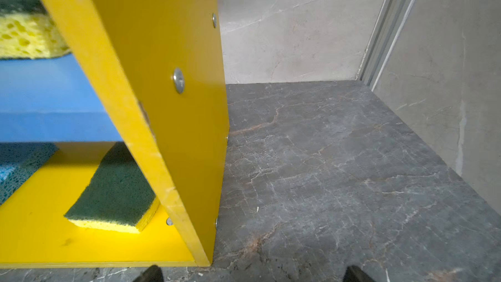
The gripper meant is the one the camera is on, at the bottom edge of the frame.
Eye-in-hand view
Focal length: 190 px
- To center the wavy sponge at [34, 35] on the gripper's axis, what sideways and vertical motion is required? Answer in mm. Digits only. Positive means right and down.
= -97, -99
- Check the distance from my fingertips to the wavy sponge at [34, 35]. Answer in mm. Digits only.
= 144
